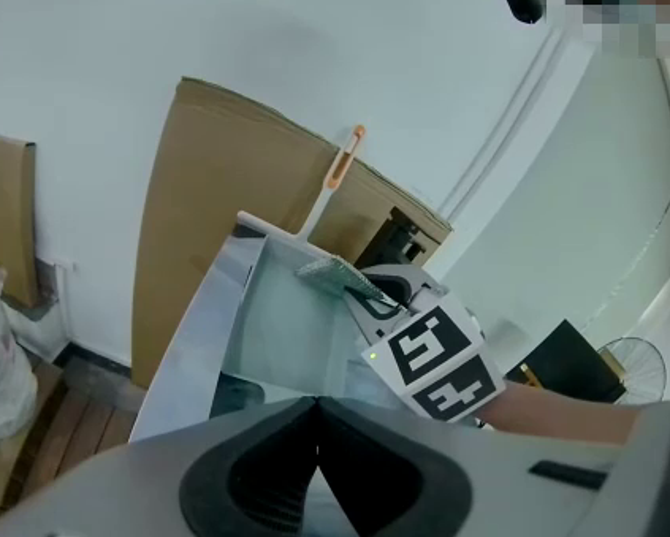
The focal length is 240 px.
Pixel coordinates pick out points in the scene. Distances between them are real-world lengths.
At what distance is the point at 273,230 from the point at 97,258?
0.49 meters

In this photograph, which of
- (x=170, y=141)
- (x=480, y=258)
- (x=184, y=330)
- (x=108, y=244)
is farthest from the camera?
(x=480, y=258)

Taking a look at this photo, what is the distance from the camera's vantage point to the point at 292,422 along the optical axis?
0.08 metres

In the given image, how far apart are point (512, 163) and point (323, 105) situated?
435 mm

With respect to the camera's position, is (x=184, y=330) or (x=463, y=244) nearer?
(x=184, y=330)

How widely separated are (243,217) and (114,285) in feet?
1.48

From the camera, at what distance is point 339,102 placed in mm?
382

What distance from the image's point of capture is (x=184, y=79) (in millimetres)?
305

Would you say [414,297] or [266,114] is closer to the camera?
[414,297]

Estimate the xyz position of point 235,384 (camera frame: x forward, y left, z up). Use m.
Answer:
(0.230, 0.107, -0.127)

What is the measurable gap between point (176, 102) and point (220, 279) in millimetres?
343

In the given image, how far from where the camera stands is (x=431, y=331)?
16.6cm

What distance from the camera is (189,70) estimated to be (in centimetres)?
30.6

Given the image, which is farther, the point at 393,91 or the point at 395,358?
the point at 393,91

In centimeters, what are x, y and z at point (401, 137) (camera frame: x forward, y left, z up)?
(43.1, -13.2, 25.4)

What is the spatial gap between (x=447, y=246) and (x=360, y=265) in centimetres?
25.0

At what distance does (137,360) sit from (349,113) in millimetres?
913

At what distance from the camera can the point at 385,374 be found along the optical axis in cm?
16.4

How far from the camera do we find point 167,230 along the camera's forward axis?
1.409 ft

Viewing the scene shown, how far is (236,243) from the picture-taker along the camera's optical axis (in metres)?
0.36

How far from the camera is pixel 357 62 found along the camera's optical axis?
1.154 ft

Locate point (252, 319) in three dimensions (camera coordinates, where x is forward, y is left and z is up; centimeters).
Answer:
(30.1, 10.9, -6.7)

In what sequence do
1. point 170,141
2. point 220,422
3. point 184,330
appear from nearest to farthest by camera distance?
point 220,422, point 184,330, point 170,141
